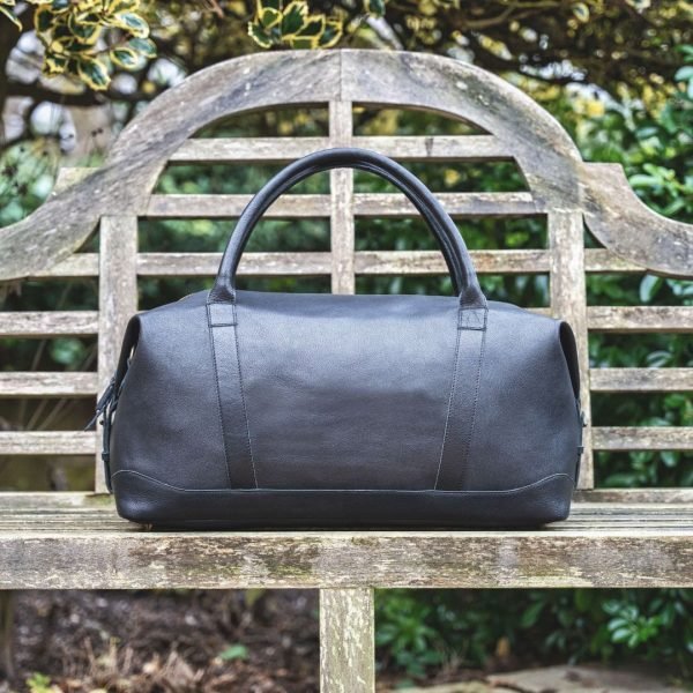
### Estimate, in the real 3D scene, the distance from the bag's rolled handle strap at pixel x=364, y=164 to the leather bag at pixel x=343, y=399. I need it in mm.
Approximately 287 millimetres.

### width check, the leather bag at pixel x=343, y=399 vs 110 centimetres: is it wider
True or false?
false

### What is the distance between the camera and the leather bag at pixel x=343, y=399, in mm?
Approximately 1523 millimetres.

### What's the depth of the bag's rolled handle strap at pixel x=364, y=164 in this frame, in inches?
Its depth is about 65 inches.

